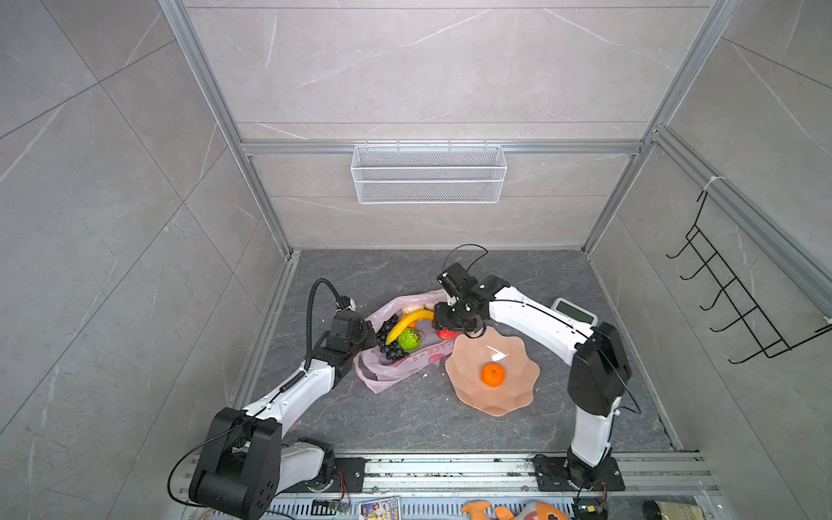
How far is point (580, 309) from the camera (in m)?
1.008
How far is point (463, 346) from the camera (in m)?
0.930
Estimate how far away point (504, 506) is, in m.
0.713
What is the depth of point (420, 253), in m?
1.224
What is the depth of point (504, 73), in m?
0.804
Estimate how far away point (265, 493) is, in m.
0.430
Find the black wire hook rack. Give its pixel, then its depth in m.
(771, 344), 0.594 m
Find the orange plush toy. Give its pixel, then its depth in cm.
(475, 510), 69.0 cm
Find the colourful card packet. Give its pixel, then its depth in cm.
(389, 508), 69.3 cm
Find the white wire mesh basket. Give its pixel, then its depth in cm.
(485, 165), 93.9 cm
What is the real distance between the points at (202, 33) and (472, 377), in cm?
108.8
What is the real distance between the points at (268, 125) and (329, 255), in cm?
47.9
